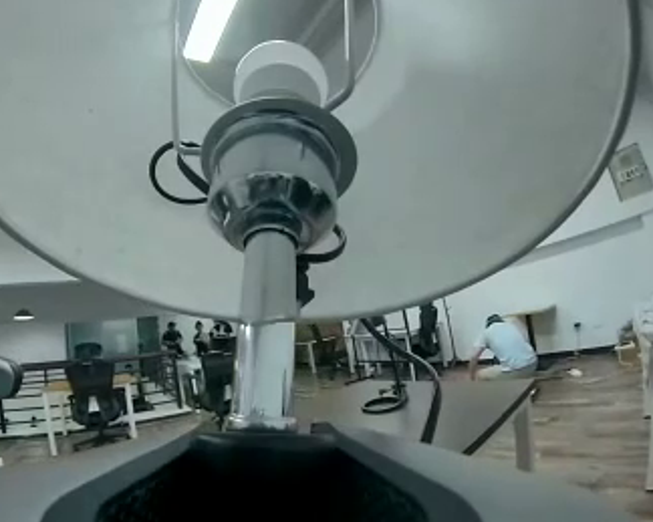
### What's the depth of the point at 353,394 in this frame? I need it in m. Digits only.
1.236

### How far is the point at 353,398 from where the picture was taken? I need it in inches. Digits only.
45.6

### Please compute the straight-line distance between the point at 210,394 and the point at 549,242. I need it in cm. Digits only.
435.4

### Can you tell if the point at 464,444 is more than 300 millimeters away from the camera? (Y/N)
Y

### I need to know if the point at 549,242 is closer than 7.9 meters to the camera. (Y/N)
Y

